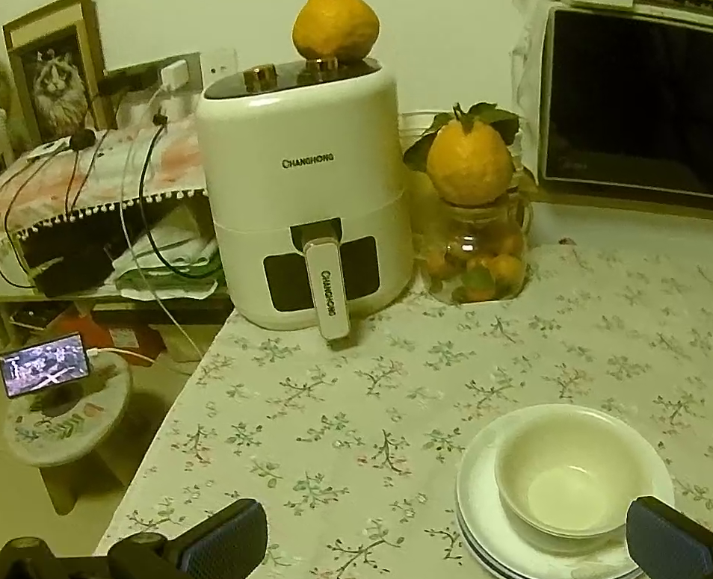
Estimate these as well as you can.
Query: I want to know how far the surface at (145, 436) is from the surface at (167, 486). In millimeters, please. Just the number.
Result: 503
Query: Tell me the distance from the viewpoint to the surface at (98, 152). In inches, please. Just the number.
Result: 40.7
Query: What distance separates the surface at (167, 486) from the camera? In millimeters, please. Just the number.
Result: 495
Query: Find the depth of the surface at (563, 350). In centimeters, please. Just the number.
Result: 59.2
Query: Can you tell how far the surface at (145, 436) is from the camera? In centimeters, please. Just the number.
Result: 94.8
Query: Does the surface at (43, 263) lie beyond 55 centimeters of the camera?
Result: Yes
